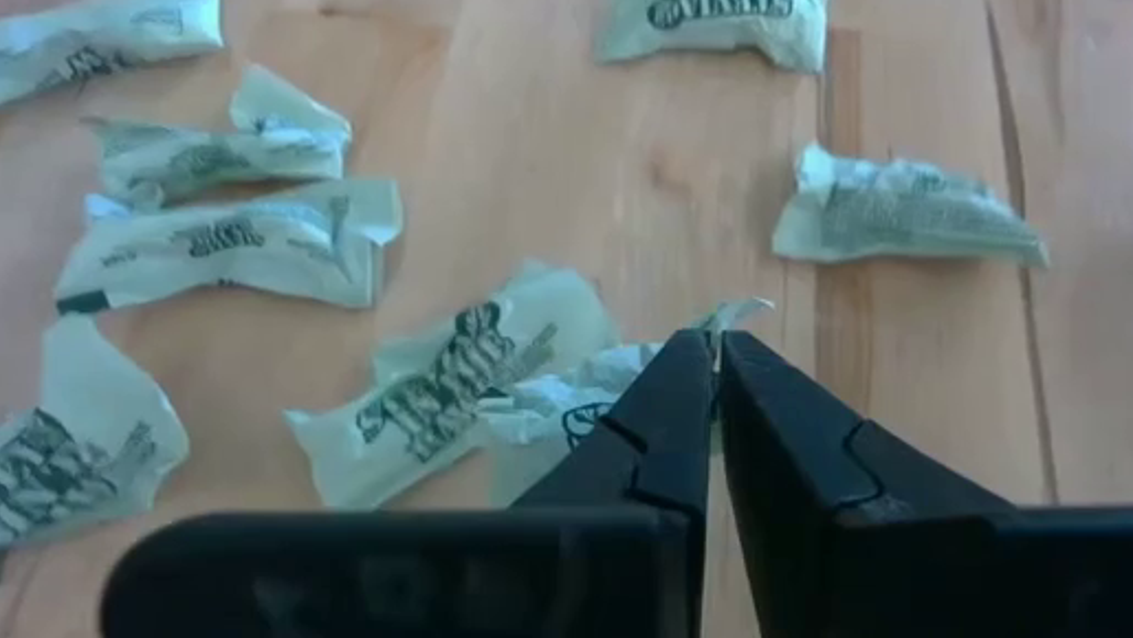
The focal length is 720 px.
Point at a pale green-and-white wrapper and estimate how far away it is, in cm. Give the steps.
Pixel: (900, 207)
Edge pixels: (790, 199), (1044, 242)
Span in the image = √((1044 - 790)² + (242 - 199)²) = 258 px
Real span ≈ 4.9 cm
Distance = focal length × real span / span in the image = 720 × 4.9 / 258 = 13.7 cm
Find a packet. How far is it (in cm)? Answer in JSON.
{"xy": [291, 243], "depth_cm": 13.5}
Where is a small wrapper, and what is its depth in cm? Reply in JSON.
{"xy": [128, 29], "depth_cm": 15.5}
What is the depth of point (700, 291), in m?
0.145
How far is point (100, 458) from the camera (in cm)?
11.8
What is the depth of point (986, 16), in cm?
18.0
